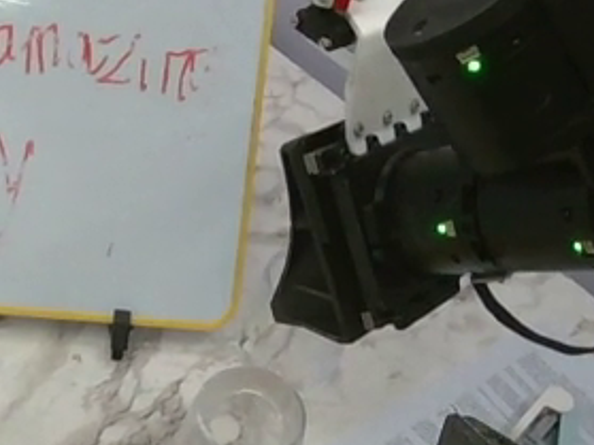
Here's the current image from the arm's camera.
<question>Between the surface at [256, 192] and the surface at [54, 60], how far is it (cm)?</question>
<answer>27.2 cm</answer>
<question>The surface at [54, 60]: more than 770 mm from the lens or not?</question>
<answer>nope</answer>
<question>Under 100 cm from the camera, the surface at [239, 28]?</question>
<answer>yep</answer>
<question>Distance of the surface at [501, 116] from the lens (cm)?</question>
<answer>29.4 cm</answer>
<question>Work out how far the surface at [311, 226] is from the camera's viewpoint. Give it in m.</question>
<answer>0.395 m</answer>
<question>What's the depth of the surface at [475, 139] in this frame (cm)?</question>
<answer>30.4 cm</answer>
